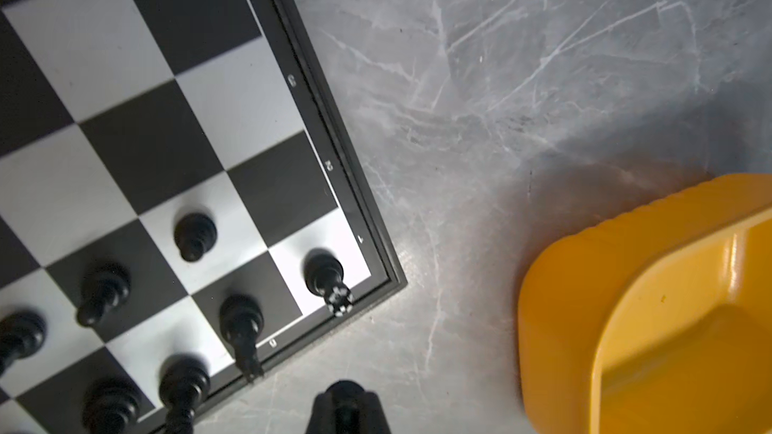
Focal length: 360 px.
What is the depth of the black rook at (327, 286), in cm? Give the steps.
Physical span ≈ 3.1 cm
Edges: (315, 249), (337, 315)
Apparent span = √((337 - 315)² + (315 - 249)²) = 70 px
Distance from the camera = focal length × physical span / apparent span = 360 × 3.1 / 70 = 15.9 cm
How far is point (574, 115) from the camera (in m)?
0.217
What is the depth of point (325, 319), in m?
0.170
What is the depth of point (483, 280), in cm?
22.2
